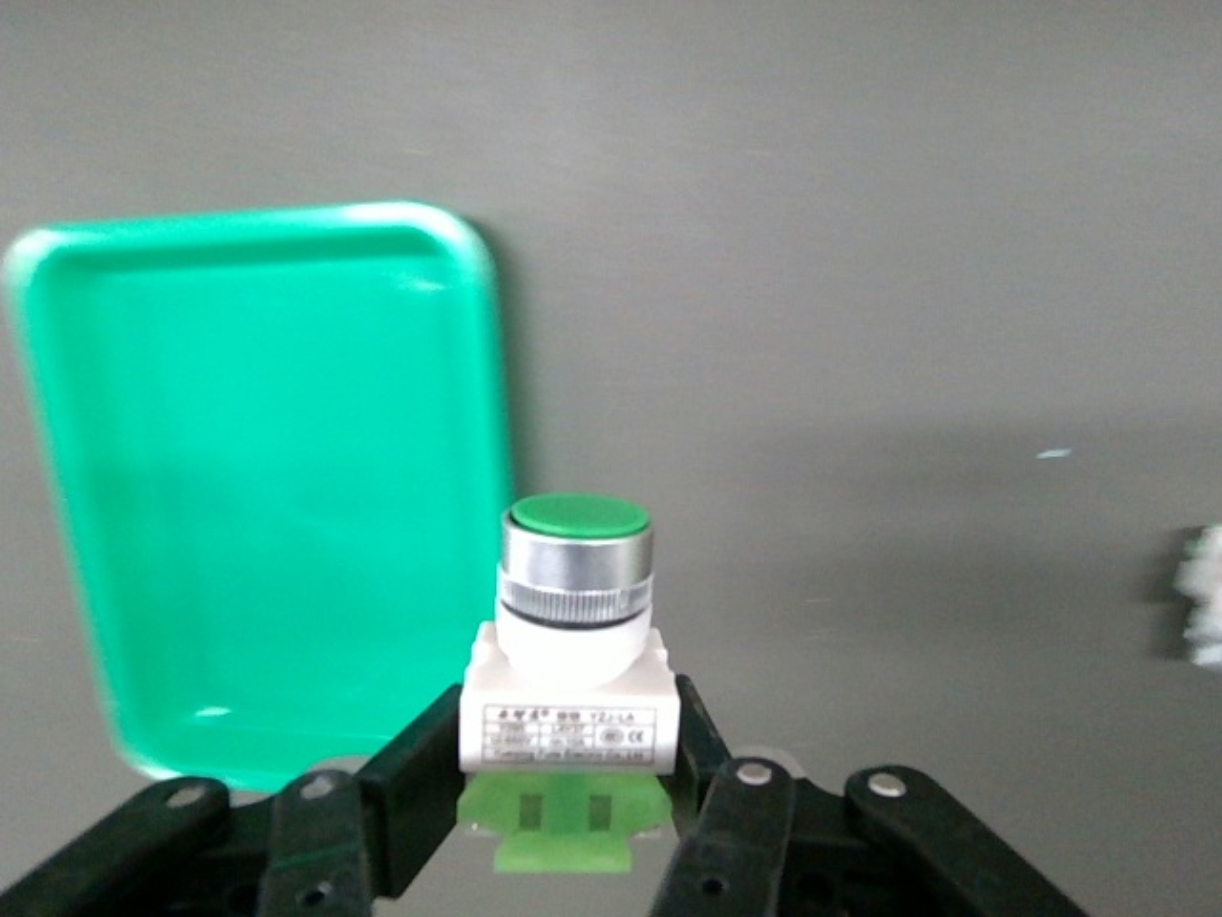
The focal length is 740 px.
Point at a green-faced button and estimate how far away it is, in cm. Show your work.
Position in the image: (592, 516)
Opposite edges: (512, 515), (648, 515)
Size in pixels = 648 − 512 = 136 px
Actual size ≈ 2.4 cm
Depth = focal length × actual size / size in pixels = 740 × 2.4 / 136 = 13.1 cm
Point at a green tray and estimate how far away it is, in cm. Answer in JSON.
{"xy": [270, 392], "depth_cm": 40.9}
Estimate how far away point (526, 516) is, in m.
0.13
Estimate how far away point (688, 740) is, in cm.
12.8
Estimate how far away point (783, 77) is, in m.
0.33
